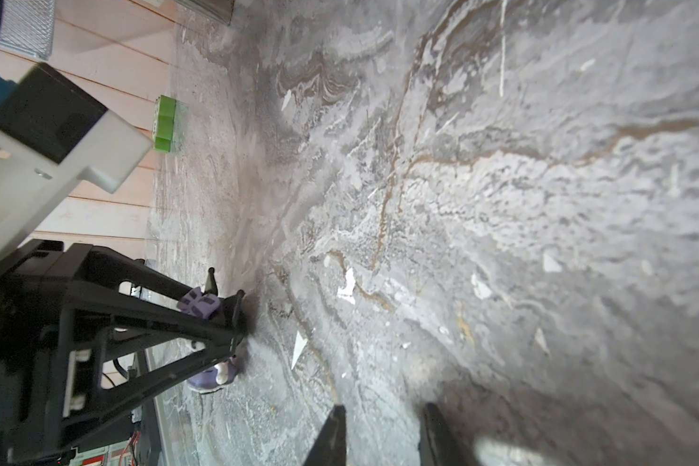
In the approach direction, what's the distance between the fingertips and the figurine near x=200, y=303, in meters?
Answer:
0.080
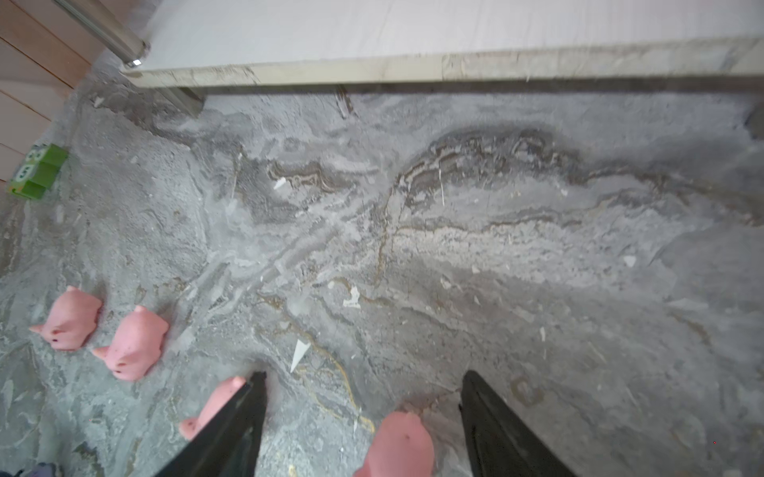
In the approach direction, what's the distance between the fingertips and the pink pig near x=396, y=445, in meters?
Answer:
0.010
